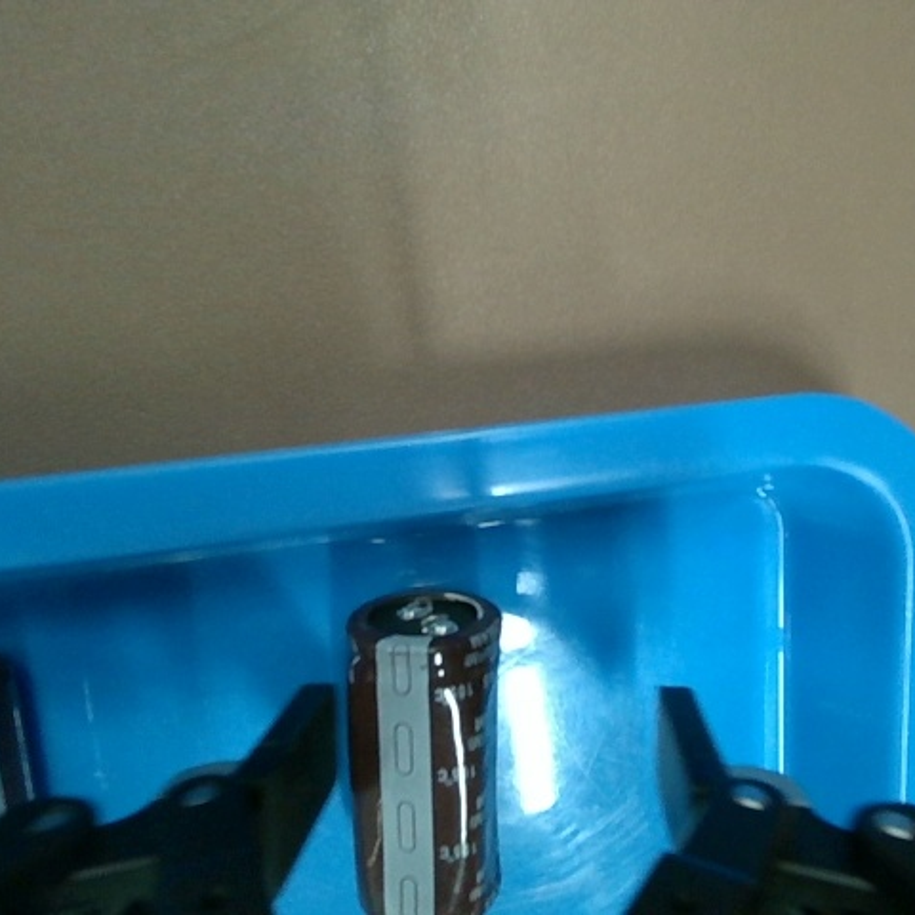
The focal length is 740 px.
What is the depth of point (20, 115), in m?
0.13
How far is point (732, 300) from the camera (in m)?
0.16
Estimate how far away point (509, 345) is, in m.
0.15
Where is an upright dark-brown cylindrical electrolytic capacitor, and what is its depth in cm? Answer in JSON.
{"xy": [426, 746], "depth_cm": 13.2}
